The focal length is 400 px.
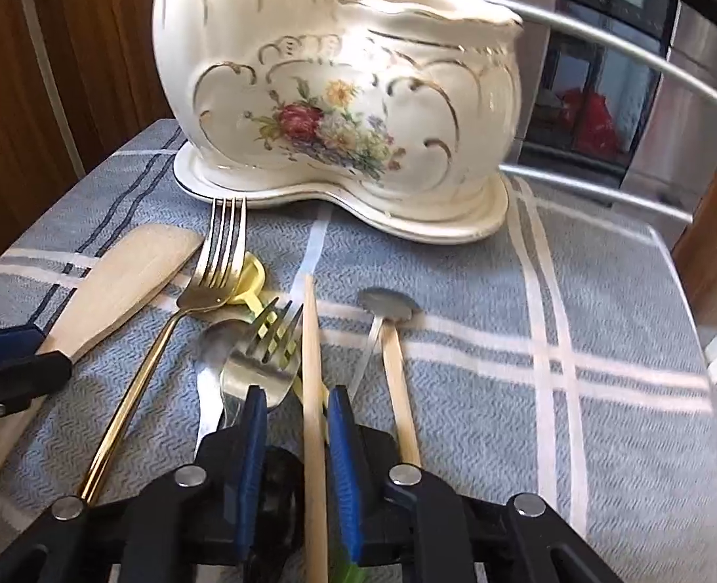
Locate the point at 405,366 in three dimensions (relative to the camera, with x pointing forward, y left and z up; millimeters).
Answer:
(160, -19, -30)

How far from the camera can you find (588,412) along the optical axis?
0.492 feet

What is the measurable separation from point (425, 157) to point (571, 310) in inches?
4.28

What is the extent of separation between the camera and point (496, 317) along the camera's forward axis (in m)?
0.180

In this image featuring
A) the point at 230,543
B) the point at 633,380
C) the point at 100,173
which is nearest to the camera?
the point at 230,543

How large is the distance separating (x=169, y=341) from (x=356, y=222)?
4.43 inches

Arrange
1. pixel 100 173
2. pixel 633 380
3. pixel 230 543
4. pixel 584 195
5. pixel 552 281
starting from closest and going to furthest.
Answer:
pixel 230 543 < pixel 633 380 < pixel 552 281 < pixel 100 173 < pixel 584 195

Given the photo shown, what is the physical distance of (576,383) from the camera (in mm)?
159

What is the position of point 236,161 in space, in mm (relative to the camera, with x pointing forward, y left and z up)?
(180, 57, 63)

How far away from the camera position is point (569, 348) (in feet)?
0.560

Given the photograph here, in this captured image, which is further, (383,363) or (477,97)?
(383,363)

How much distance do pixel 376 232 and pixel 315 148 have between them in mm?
57

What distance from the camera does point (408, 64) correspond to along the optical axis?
0.426ft

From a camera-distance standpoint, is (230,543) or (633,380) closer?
(230,543)

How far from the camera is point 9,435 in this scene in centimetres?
11.0

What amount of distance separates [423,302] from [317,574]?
0.122 meters

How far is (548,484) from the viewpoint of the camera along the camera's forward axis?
0.129 meters

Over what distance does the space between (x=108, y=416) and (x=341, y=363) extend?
0.313 feet

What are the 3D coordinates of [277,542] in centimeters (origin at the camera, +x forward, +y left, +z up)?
(10.4, 2.2, -7.7)

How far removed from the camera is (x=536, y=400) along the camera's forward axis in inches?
6.02

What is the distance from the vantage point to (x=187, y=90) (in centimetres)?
14.8

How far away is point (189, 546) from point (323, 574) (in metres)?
0.053

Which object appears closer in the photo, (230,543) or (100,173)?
(230,543)
